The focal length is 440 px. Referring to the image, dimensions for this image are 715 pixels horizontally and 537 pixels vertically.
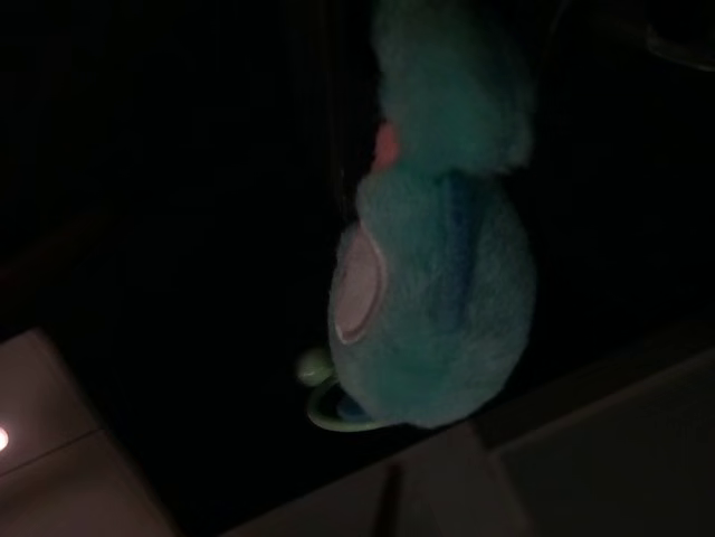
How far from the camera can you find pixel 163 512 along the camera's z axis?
2.795ft
